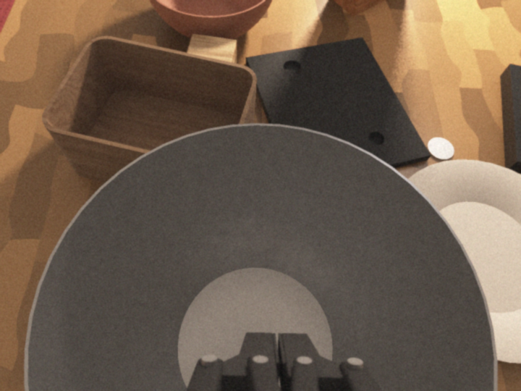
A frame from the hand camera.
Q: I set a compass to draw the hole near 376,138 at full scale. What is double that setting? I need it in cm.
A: 1.5cm
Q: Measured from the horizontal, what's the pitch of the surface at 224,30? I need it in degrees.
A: 71°
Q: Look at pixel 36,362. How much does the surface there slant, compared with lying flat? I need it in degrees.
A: 88°
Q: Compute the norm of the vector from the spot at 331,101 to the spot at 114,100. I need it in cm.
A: 21.1cm
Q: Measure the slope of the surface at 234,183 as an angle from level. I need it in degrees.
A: 68°
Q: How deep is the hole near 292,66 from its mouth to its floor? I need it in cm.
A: 0.5cm
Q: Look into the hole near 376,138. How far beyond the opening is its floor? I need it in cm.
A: 0.7cm
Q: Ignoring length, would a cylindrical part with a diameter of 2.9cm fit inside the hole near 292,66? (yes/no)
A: no
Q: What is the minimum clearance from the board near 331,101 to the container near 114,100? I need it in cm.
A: 1.6cm
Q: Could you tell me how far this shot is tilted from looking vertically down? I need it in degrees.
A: 28°
